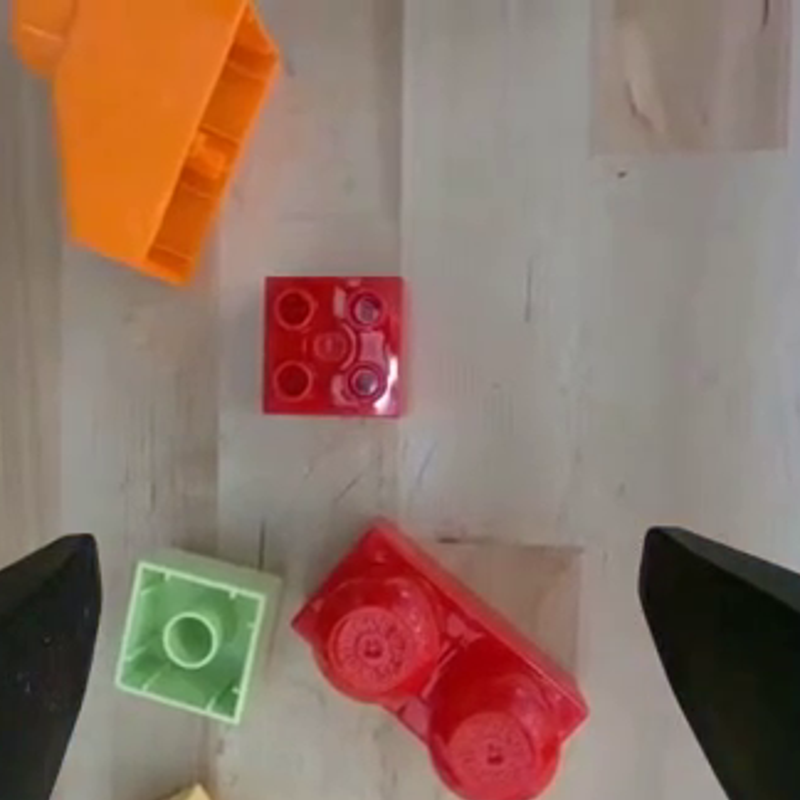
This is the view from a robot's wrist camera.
Operator: I want to know how far the small green block near (201, 620) is from the camera.
Robot: approximately 19.0 cm
Operator: Looking at the red block near (332, 317), how wide is it?
Robot: approximately 3.1 cm
Operator: How far off is the orange block near (156, 65) from the red block near (332, 317)?
Robot: approximately 6.6 cm
Operator: Need depth of the red block near (332, 317) from the camera.
Robot: approximately 18.0 cm
